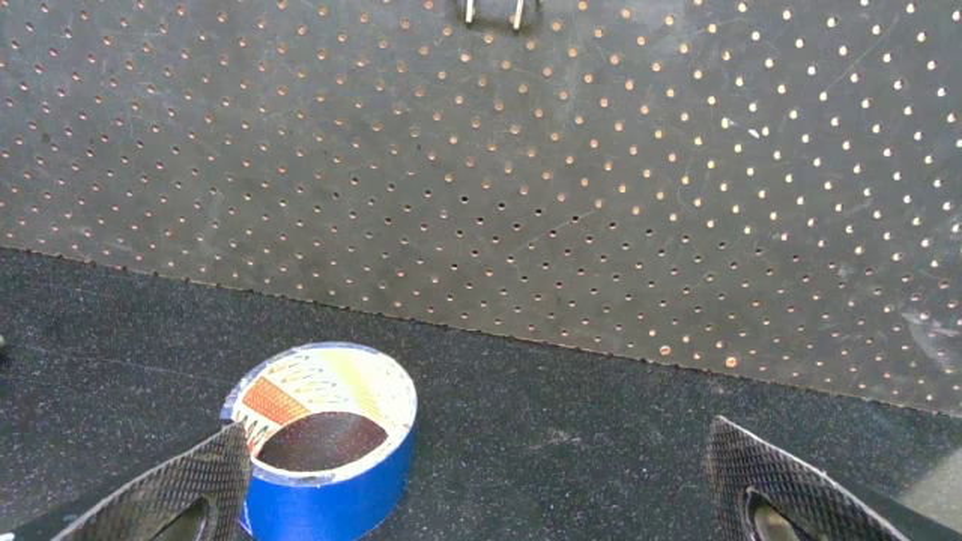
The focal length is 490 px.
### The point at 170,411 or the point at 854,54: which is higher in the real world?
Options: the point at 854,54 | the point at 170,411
the point at 854,54

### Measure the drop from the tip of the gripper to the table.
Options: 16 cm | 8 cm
16 cm

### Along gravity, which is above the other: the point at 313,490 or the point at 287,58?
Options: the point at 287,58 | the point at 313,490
the point at 287,58

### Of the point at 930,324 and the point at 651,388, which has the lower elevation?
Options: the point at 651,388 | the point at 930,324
the point at 651,388

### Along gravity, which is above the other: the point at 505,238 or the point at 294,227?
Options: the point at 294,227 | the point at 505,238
the point at 505,238

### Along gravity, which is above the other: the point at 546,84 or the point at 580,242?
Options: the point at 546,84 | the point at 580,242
the point at 546,84

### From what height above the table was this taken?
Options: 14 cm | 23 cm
23 cm

